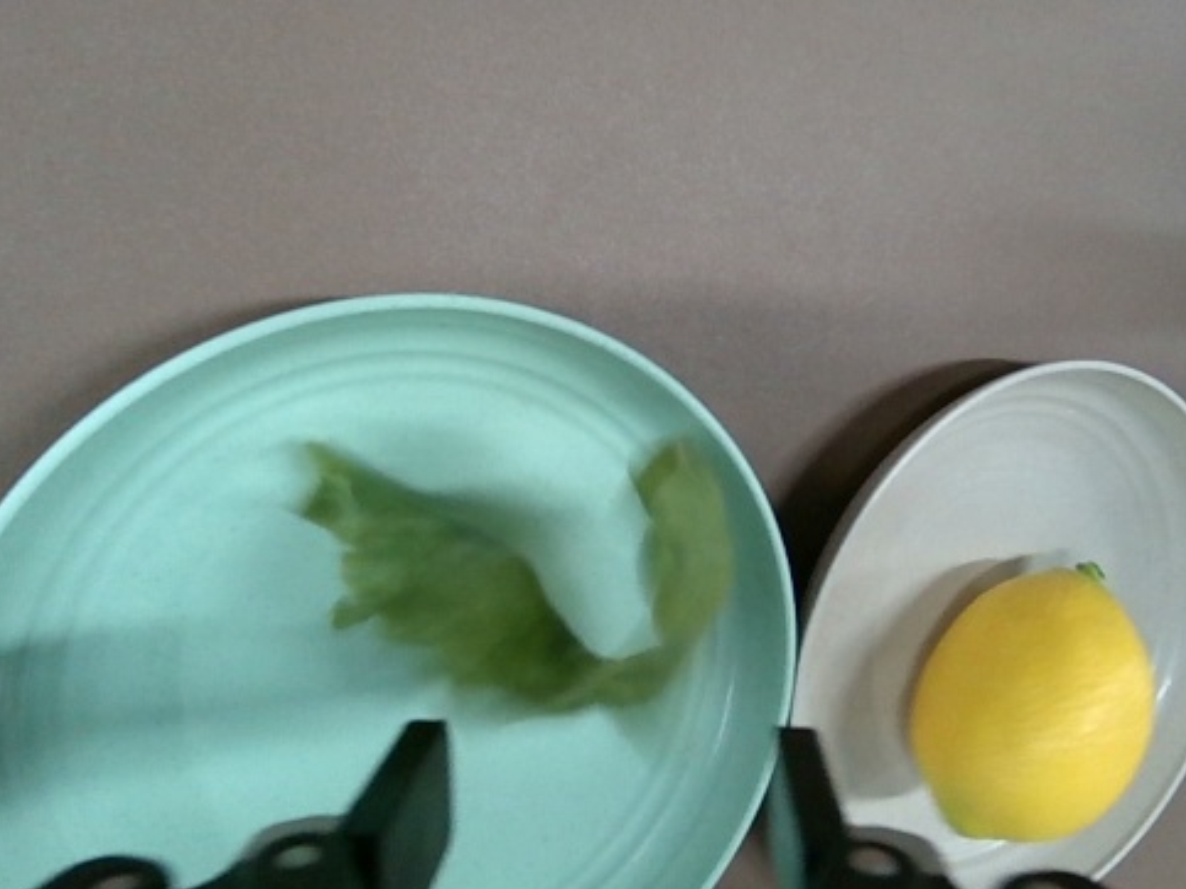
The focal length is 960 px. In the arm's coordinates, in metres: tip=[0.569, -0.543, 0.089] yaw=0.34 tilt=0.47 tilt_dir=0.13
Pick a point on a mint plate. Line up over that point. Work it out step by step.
Mint plate: at (72, 575)
Where the gripper would land: (484, 640)
Offset right in the image ≈ -0.084 m
Offset up in the image ≈ 0.032 m
Image right, in the arm's axes = (cos(yaw), sin(yaw)) = (cos(0.34), sin(0.34)) = (0.943, 0.333)
Image up, in the arm's axes = (-sin(yaw), cos(yaw)) = (-0.333, 0.943)
Move = offset right × image right + offset up × image up = -0.084 × (0.943, 0.333) + 0.032 × (-0.333, 0.943) = (-0.090, 0.002) m
Goal = tip + move = (0.569, -0.543) + (-0.090, 0.002) = (0.479, -0.541) m
Distance to move = √((-0.090)² + 0.002²) = 0.090 m
Already lined up (within 0.02 m)? 0.090 ≥ 0.02, so no
